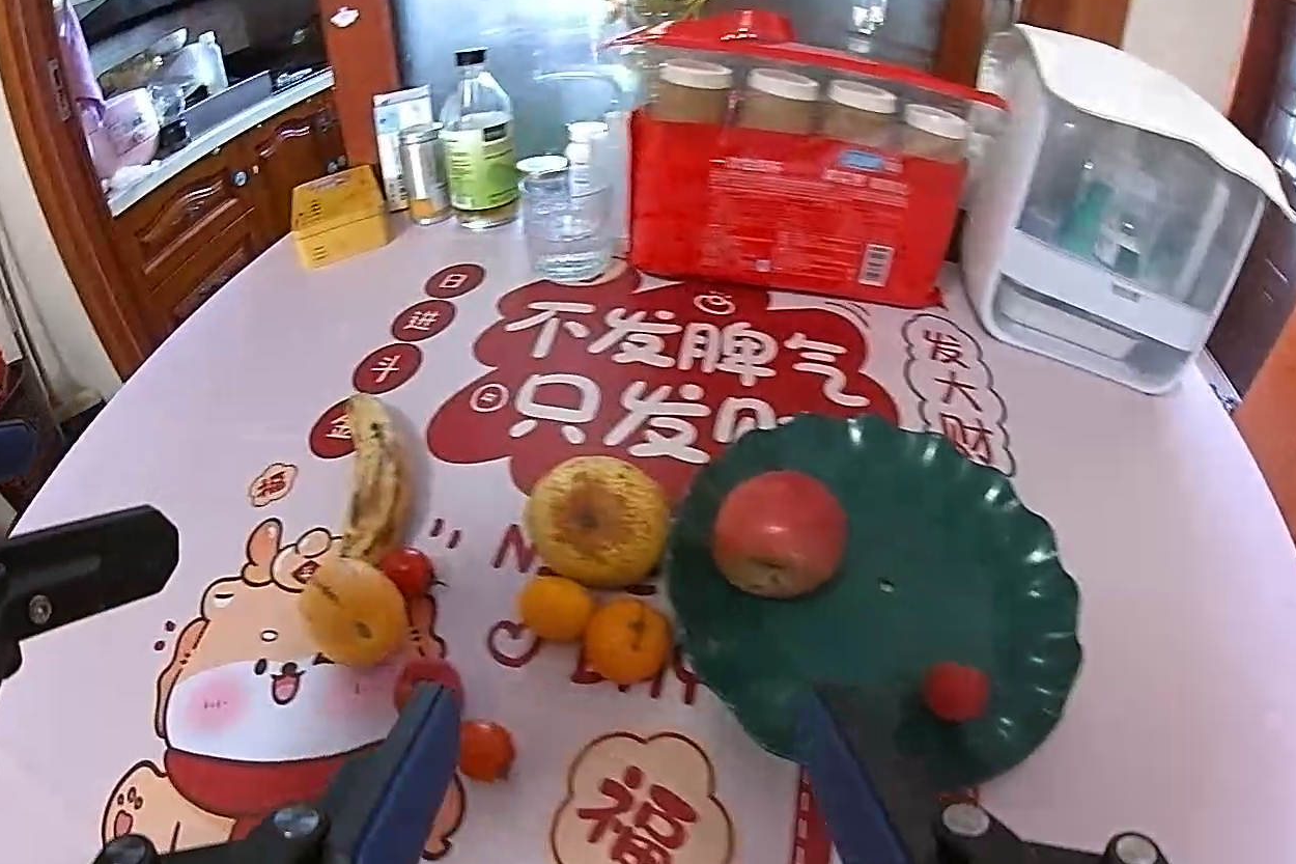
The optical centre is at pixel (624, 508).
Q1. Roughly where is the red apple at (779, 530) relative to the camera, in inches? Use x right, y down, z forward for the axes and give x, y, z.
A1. (2.7, 0.1, 11.3)

